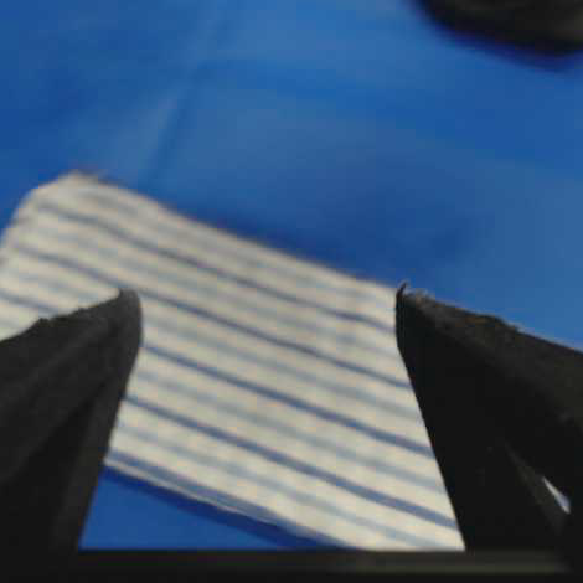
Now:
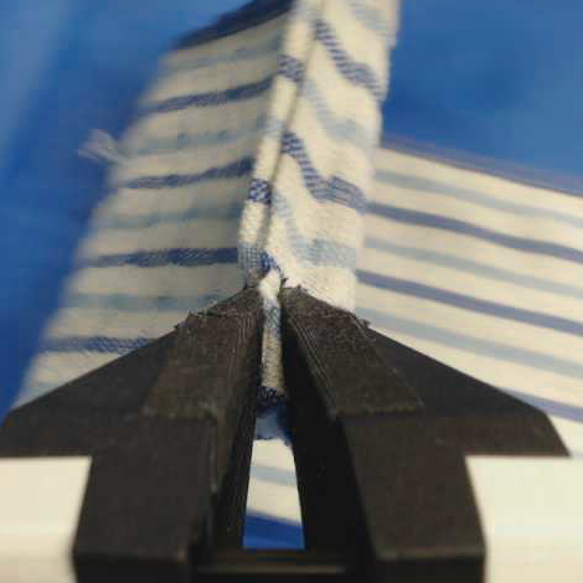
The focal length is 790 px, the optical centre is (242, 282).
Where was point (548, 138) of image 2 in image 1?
[476, 296]
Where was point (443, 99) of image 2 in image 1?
[405, 265]
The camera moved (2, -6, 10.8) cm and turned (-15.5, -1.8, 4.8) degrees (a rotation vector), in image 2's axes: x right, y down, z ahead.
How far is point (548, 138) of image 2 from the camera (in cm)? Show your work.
Same point in image 1: (476, 296)
Lens distortion: small
Without the rotation = (476, 296) rotated by (15.5, 1.8, -4.8) degrees = (504, 55)
Disparity in y = 55 - 138 = -83 px
Pixels from centre = 55 - 282 = -227 px
Depth = (focal length * move down - pixels from centre * move ahead) / disparity = (790 * (-6) - (-227) * 10.8) / (-83) = (-4740 - (-2451.6)) / (-83) = -2288.4 / (-83) = 27.6 cm
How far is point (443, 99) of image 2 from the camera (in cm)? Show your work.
Same point in image 1: (405, 265)
Lens distortion: small
Without the rotation = (405, 265) rotated by (15.5, 1.8, -4.8) degrees = (428, 28)
Disparity in y = 28 - 99 = -71 px
Pixels from centre = 28 - 282 = -254 px
Depth = (focal length * move down - pixels from centre * move ahead) / disparity = (790 * (-6) - (-254) * 10.8) / (-71) = (-4740 - (-2743.2)) / (-71) = -1996.8 / (-71) = 28.1 cm
